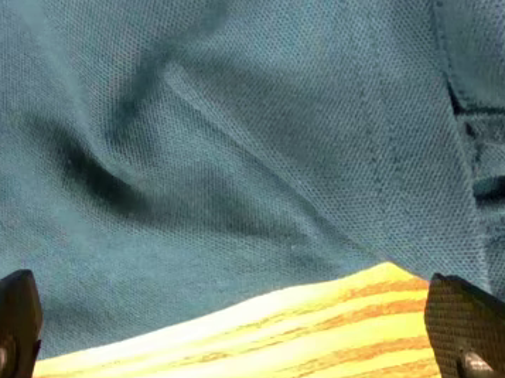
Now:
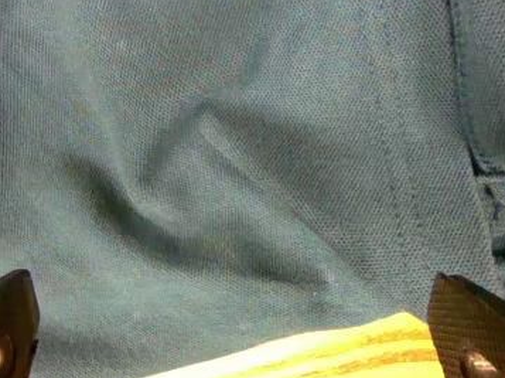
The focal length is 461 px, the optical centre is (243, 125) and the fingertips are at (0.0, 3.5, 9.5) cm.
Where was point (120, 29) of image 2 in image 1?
out of view
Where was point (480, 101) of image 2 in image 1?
[457, 30]
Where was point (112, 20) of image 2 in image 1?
out of view
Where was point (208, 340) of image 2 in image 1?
[187, 300]
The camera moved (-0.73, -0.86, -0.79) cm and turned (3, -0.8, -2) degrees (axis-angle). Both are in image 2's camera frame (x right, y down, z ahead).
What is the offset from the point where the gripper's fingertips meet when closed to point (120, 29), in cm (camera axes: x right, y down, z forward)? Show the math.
Match in image 1: out of view, so can't triangulate
Depth by eye ≈ 14.6 cm
Right of the camera = (x − centre x) × depth ÷ focal length = (120 − 243) × 14.6 ÷ 461 = -3.9 cm
Down from the camera = (y − centre y) × depth ÷ focal length = (29 − 125) × 14.6 ÷ 461 = -3.0 cm
From the fingertips = (right, down, depth) − fingertips = (-3.9, -3.0, 14.6) − (0.0, 3.5, 9.5) = (-3.9, -6.5, 5.1) cm
Between the fingers? no
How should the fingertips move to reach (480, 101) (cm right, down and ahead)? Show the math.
Match in image 1: (457, 30)
Lens distortion: small
Corrected for the turn = (457, 30) rotated by (-3, 0.8, 2) degrees = (466, 62)
Parallax in y = 62 − 101 = -39 px
Pixels from centre = 62 − 125 = -63 px
Depth = (focal length × move down − pixels from centre × move ahead) ÷ parallax = (461 × (-0.86) − (-63) × (-0.79)) ÷ (-39) = (-396.46 − 49.77) ÷ (-39) = -446.23 ÷ (-39) = 11.4 cm
Right of the camera = (x − centre x) × depth ÷ focal length = (480 − 243) × 11.4 ÷ 461 = 5.9 cm
Down from the camera = (y − centre y) × depth ÷ focal length = (101 − 125) × 11.4 ÷ 461 = -0.6 cm
From the fingertips = (right, down, depth) − fingertips = (5.9, -0.6, 11.4) − (0.0, 3.5, 9.5) = (5.9, -4.1, 1.9) cm
Between the fingers? no
